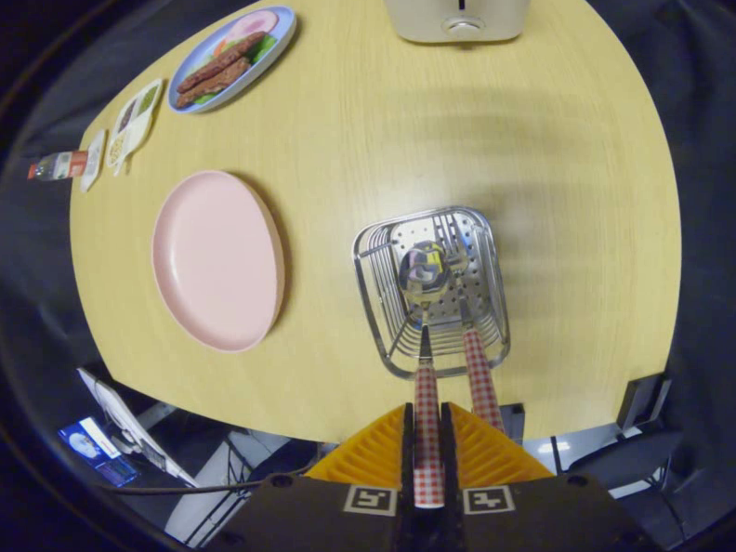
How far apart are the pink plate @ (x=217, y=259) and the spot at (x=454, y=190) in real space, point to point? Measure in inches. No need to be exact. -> 10
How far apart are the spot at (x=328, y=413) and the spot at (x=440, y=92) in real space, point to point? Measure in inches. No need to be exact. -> 16
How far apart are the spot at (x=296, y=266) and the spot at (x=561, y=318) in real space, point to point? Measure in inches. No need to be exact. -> 10
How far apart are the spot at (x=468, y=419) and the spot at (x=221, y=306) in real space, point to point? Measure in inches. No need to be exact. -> 12
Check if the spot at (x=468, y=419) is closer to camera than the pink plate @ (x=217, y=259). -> yes
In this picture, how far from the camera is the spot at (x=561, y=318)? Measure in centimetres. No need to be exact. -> 22
